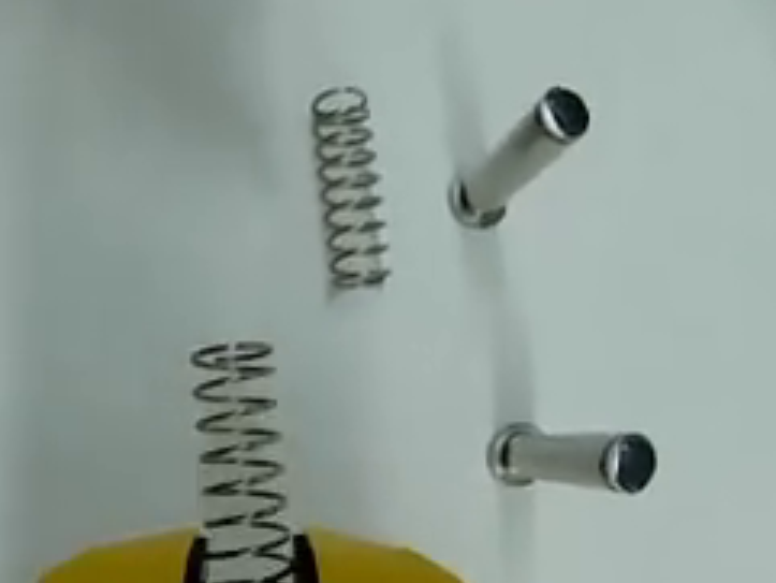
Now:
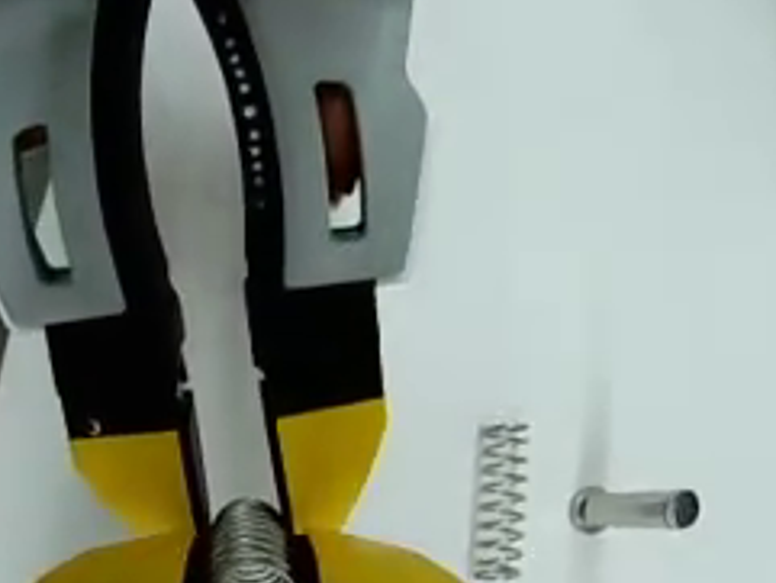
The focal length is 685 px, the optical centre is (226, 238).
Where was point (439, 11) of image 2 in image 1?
out of view
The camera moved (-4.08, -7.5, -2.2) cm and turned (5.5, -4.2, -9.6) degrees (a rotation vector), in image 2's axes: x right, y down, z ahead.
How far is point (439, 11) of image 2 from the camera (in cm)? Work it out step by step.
Same point in image 1: out of view, so can't triangulate
Estimated depth ≈ 27.0 cm
